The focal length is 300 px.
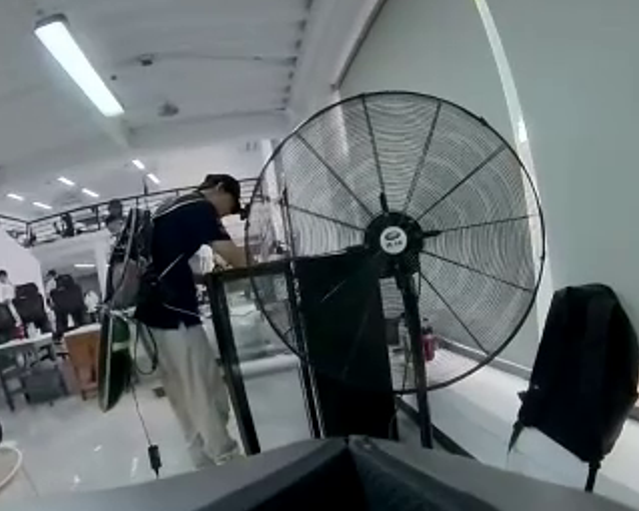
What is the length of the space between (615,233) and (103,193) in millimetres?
5340

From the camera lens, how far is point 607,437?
0.486 m

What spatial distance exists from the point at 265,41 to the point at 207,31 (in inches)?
20.02

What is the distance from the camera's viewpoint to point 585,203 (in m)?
0.725

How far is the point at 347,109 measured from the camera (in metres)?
0.766

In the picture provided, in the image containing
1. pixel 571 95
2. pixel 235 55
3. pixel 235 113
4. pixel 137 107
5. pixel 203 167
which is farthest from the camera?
pixel 203 167

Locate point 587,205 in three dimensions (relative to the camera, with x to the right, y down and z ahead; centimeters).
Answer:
(79.4, -17.3, 71.9)

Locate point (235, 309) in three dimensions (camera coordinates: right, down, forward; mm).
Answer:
(-291, 182, 1024)

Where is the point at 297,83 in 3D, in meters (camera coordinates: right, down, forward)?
(-0.250, -1.820, 3.056)

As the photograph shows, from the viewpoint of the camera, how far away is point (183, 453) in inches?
63.17

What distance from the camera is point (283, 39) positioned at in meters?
2.402

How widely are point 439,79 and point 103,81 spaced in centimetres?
224.2

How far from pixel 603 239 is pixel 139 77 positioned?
3.323 meters

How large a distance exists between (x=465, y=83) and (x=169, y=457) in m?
2.575

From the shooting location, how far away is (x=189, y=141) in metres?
3.445

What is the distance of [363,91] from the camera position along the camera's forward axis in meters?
2.154

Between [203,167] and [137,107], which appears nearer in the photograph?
[137,107]

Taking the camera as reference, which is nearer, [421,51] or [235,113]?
[421,51]

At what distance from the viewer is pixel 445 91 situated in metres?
1.291

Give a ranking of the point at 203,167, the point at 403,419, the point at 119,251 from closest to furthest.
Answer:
the point at 119,251 → the point at 403,419 → the point at 203,167

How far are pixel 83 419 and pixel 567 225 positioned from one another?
369.0 cm

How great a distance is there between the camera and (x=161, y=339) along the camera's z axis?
1.260m

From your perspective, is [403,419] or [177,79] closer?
[403,419]
